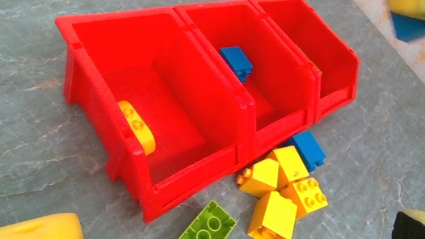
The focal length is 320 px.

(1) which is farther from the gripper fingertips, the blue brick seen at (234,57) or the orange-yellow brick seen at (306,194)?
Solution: The blue brick
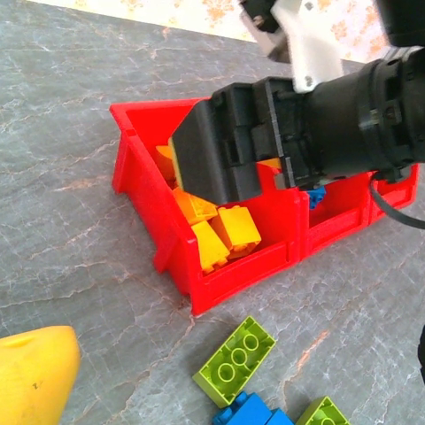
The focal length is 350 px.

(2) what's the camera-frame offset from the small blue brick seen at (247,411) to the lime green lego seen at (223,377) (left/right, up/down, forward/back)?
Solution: Left: 1.8 cm, then up: 1.3 cm, then forward: 2.3 cm
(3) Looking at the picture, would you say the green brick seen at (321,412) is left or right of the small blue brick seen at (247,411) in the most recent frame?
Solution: Right
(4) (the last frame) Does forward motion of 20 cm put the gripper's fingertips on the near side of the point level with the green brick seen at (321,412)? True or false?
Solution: False
